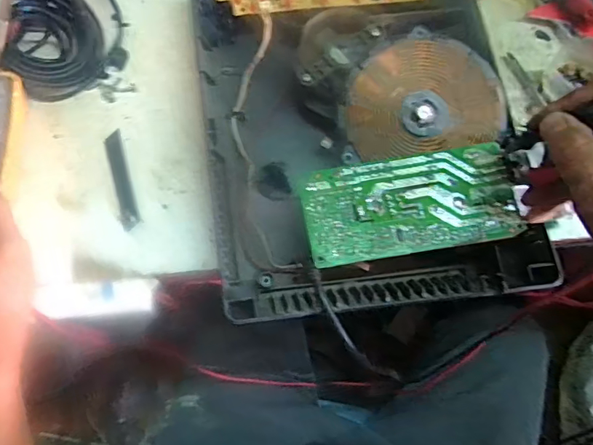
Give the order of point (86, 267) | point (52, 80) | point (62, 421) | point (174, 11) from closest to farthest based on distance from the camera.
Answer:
point (86, 267)
point (52, 80)
point (174, 11)
point (62, 421)

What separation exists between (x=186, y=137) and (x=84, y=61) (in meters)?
0.13

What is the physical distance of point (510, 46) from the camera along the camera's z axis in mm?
531

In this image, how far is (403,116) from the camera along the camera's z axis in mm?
435

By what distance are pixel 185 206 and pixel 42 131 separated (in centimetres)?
15.7

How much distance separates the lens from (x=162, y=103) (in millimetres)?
462

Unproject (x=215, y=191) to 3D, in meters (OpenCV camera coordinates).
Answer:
(-0.071, -0.027, 0.411)

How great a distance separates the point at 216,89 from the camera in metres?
0.45

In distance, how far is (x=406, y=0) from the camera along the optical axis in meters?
0.48

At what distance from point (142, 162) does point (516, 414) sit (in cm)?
49.2

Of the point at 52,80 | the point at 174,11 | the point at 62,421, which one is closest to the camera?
the point at 52,80

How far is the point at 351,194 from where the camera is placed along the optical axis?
1.323 feet

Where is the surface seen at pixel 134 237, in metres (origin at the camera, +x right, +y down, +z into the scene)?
(-0.146, 0.014, 0.416)

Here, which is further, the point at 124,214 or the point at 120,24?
the point at 120,24

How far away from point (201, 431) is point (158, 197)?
27.4 centimetres

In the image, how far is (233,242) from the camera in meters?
0.41

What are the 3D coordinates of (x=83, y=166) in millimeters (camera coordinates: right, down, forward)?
(-200, -52, 431)

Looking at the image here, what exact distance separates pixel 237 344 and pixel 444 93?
347 millimetres

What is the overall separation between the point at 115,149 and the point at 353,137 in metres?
0.22

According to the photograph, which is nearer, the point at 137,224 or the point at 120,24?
the point at 137,224

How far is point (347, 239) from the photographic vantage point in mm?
391

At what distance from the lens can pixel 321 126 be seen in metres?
0.44

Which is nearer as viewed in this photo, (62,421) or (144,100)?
(144,100)
